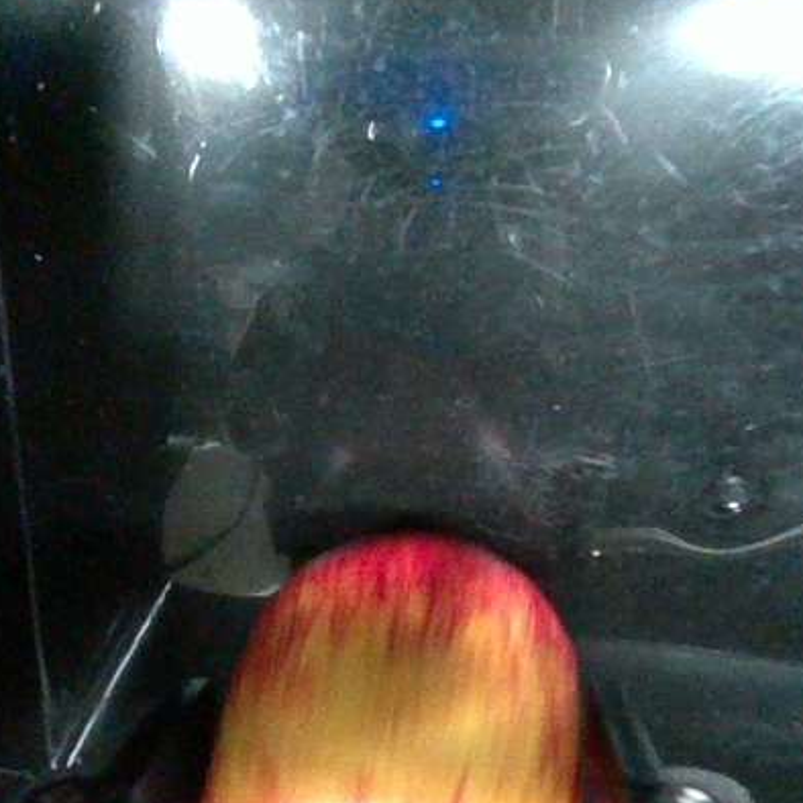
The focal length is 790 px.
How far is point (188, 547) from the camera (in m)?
0.174
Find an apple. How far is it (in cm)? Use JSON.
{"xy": [394, 775], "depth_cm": 11.6}
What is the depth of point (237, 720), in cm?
12.7
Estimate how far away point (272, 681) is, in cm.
12.8
